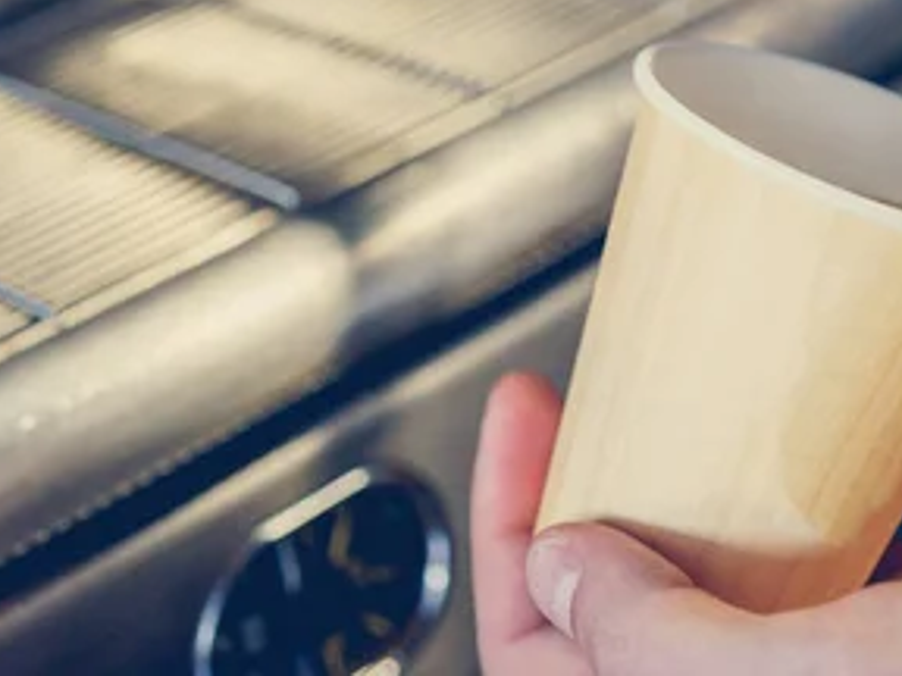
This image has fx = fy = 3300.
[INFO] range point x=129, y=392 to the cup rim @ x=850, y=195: 6.0 in.
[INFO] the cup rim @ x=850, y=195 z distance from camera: 20.9 in.
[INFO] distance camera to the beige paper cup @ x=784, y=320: 21.4 in.
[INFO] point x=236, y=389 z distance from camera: 24.6 in.
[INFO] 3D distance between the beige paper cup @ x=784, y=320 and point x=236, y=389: 5.0 in.
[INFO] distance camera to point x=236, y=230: 25.9 in.
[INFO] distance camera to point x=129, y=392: 24.0 in.
